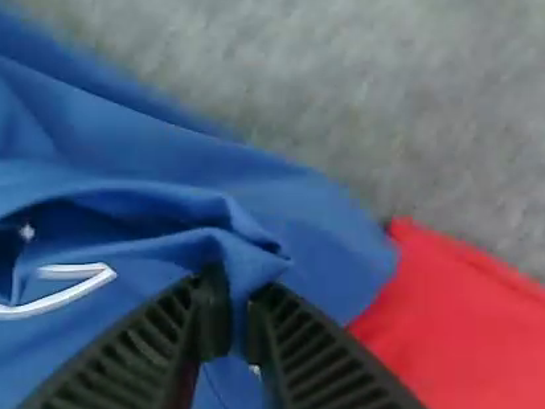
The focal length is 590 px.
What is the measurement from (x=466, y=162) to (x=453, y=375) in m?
0.100

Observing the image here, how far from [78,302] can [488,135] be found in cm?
20.2

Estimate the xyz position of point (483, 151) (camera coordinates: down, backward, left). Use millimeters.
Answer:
(-26, -290, -103)

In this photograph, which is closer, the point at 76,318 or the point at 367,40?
the point at 76,318

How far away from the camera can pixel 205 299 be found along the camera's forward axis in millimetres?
118

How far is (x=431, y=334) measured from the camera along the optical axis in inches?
10.43

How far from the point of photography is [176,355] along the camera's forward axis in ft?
0.335

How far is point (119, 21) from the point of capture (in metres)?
0.250

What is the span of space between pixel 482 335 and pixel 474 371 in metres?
0.016

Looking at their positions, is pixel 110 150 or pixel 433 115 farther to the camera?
pixel 433 115

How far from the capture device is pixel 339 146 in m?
0.274

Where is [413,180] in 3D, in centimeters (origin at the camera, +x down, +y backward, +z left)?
(-1.1, -28.3, -6.7)

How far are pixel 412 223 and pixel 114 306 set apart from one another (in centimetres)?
13.6

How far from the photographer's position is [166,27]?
0.254 metres

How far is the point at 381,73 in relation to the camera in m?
0.276

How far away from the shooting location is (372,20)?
274mm

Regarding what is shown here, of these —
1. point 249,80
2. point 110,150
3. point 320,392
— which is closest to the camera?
point 320,392

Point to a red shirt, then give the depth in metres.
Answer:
(503,373), 0.269 metres
